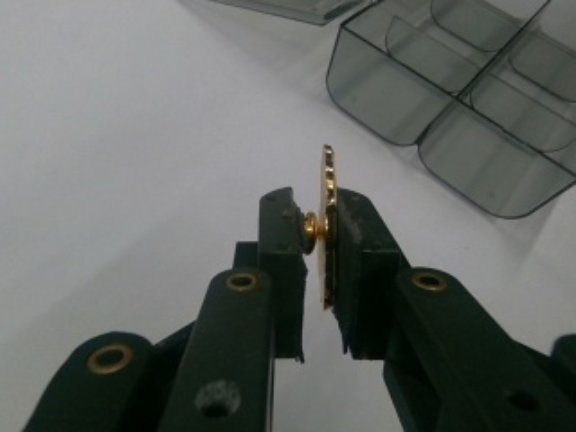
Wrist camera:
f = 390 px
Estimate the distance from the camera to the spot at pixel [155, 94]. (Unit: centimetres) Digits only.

20.4

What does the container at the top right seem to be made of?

Clear, grey-tinted plastic

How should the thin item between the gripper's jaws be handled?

Grip it gently to avoid bending it

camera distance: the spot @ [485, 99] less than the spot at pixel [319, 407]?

no

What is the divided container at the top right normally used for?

It is normally used for sorting and storing small items.

